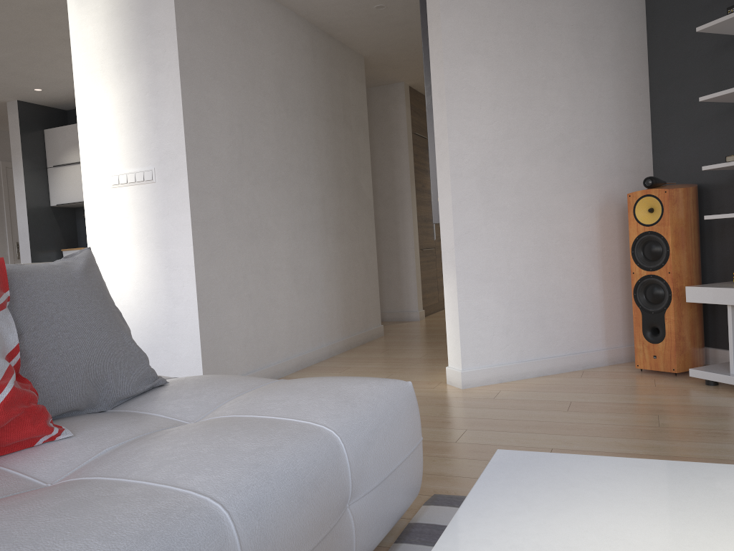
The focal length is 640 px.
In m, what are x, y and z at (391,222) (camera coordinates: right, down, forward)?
(0.26, -0.56, 6.77)

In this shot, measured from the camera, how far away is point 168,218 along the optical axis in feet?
11.3

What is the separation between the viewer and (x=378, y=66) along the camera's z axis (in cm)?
599

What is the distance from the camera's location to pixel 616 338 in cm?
386

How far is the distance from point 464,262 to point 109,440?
2410 millimetres

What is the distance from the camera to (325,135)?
4886 millimetres

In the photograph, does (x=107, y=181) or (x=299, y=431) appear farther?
(x=107, y=181)

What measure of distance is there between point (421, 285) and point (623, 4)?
11.9 ft

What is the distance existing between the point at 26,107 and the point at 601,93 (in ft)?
18.2

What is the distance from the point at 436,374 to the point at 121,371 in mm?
2493

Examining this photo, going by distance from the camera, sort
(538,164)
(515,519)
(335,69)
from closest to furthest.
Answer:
(515,519)
(538,164)
(335,69)

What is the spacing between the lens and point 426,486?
2.10 m

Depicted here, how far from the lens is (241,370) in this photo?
3735 millimetres

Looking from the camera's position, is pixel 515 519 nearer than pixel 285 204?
Yes

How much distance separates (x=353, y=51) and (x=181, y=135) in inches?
99.7

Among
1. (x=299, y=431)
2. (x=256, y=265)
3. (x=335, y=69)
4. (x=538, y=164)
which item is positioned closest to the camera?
(x=299, y=431)

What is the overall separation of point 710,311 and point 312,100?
118 inches

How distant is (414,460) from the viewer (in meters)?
1.76

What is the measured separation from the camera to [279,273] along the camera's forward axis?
4171 mm

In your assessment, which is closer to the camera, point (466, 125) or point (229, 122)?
point (466, 125)

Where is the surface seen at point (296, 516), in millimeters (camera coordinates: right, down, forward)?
(-130, 444, 1169)

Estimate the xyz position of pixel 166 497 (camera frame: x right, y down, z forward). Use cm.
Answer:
(-32, 36, 102)

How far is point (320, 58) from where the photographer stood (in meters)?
4.85
